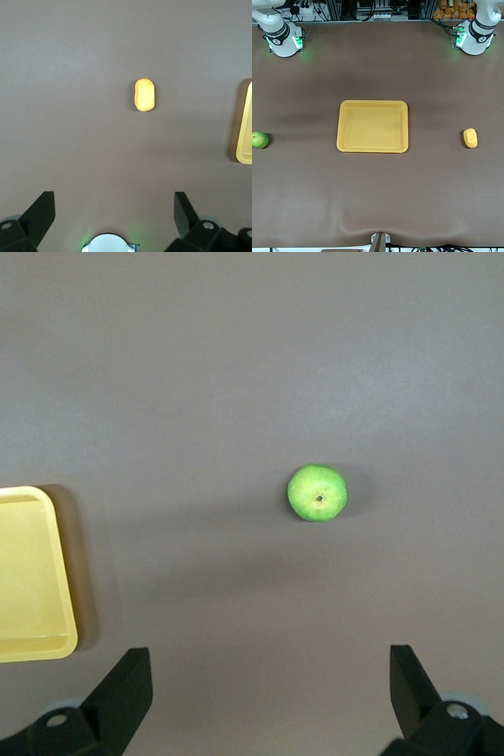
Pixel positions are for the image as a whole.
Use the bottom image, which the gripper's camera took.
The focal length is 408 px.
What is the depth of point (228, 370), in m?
0.557
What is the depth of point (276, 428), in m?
0.566
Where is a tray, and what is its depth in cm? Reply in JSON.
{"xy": [6, 571], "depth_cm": 61.7}
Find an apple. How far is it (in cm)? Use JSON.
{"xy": [317, 494], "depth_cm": 50.8}
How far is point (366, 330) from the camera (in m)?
0.539
